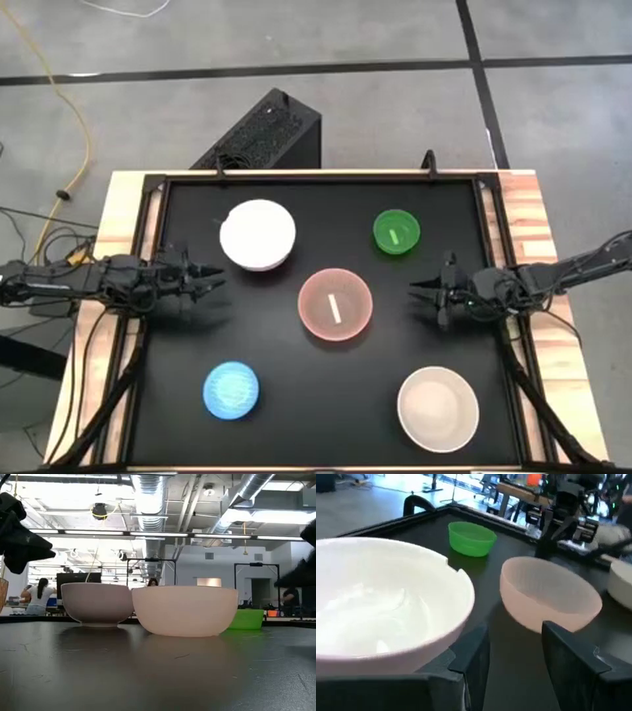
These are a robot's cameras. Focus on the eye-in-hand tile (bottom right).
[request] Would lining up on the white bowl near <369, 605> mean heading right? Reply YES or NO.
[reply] NO
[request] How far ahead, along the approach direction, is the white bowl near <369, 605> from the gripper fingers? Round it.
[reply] The white bowl near <369, 605>: 14 centimetres.
